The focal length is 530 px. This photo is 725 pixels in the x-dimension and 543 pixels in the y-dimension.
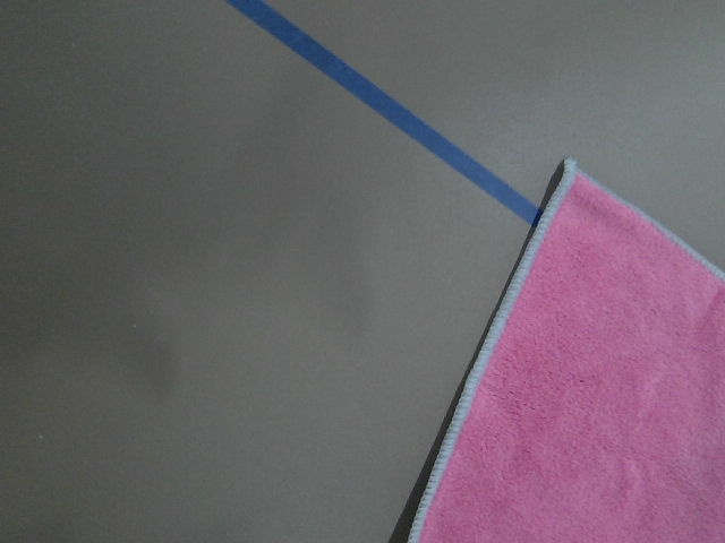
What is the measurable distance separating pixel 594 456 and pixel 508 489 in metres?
0.053

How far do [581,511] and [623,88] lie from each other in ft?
0.752

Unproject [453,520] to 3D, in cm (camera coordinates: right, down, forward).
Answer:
(4.4, 11.8, 25.1)

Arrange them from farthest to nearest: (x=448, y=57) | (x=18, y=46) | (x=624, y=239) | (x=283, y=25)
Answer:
(x=624, y=239) → (x=448, y=57) → (x=283, y=25) → (x=18, y=46)

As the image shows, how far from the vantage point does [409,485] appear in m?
0.245

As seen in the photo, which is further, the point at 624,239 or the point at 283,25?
the point at 624,239

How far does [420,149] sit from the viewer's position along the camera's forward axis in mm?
249

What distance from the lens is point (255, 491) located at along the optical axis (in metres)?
0.222

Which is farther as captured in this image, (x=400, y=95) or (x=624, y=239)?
(x=624, y=239)

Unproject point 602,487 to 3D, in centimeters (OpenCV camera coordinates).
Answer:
(12.7, 11.3, 27.7)

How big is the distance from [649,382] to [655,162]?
12.4 centimetres

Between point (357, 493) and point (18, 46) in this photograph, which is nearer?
point (18, 46)

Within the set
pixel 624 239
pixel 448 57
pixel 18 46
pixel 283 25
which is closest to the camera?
pixel 18 46

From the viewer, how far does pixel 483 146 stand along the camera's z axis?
26.0 cm

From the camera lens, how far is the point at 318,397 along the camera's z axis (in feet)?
0.761

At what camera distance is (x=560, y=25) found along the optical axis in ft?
0.908

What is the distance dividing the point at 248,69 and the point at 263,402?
142mm

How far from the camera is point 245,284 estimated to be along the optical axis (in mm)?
222

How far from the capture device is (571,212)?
0.909 feet

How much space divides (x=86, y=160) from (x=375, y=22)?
0.140 meters

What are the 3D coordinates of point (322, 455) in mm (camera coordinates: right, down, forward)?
(-18, 80, 232)

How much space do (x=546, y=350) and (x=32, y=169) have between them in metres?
0.244

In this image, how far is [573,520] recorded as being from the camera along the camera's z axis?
0.271 meters
